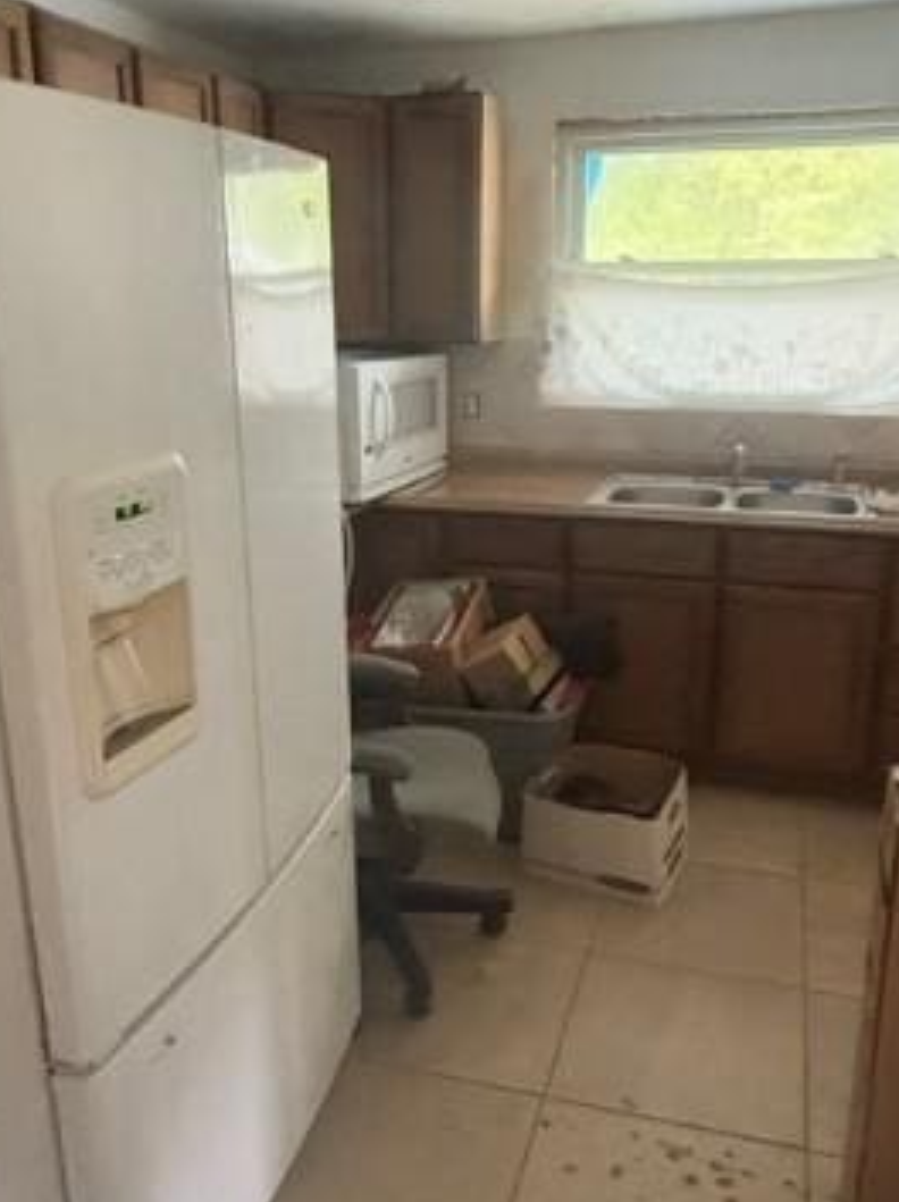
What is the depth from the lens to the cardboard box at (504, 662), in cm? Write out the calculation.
Opposite edges: (470, 694), (549, 643)
True size parallel to the image plane ≈ 25.0 cm
Size in the image = sqrt((549 - 470)^2 + (694 - 643)^2) = 94 px
Focal length ≈ 1050 px
Depth = focal length * true size / size in the image = 1050 * 25.0 / 94 = 279.3 cm
